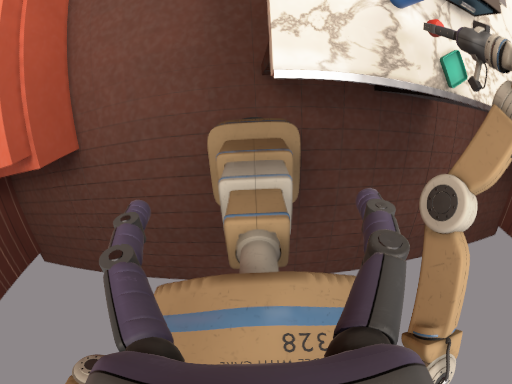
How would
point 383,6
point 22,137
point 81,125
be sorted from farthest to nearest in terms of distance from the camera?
point 81,125
point 22,137
point 383,6

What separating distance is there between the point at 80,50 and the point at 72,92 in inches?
12.58

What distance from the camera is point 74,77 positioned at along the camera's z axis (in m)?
1.112

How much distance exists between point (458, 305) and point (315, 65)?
0.515m

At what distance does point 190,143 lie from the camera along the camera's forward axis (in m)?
1.375

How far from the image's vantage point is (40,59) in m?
0.786

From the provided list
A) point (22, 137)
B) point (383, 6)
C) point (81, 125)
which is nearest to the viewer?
point (383, 6)

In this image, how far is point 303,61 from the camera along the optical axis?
407mm

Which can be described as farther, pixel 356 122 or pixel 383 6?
pixel 356 122

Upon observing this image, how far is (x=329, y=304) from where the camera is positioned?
325 millimetres

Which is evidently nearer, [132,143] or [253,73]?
[253,73]

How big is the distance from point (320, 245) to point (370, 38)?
159.5 centimetres

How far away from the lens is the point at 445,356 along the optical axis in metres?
0.195

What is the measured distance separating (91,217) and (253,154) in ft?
5.384

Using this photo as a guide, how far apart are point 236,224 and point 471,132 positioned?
7.210 ft

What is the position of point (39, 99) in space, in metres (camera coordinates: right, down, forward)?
(-1.380, -0.590, 0.871)

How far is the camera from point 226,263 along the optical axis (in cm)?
180.7

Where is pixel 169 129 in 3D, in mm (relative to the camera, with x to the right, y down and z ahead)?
(-553, -399, 1331)

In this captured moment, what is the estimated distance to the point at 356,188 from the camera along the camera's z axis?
5.016ft

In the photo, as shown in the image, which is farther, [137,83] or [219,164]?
[137,83]

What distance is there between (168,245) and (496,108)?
1.967m

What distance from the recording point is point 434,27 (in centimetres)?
22.8

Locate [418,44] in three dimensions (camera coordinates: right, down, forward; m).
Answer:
(0.401, -0.364, 0.368)
